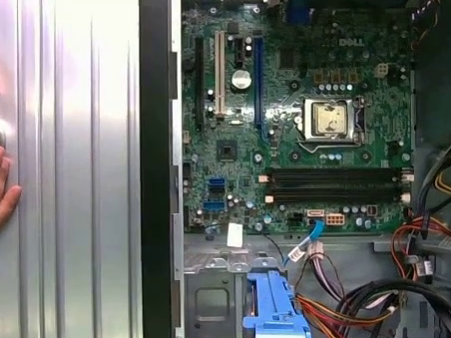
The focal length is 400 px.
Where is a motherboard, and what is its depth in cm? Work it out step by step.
Location: (297, 98)
Edges: (297, 12), (297, 231)
Span in the image = 231 - 12 = 219 px
Physical span: about 23.1 cm
Distance from the camera = focal length * physical span / span in the image = 400 * 23.1 / 219 = 42.2 cm
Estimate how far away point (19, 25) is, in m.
0.426
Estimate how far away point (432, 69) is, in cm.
39.3
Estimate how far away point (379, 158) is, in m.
0.421
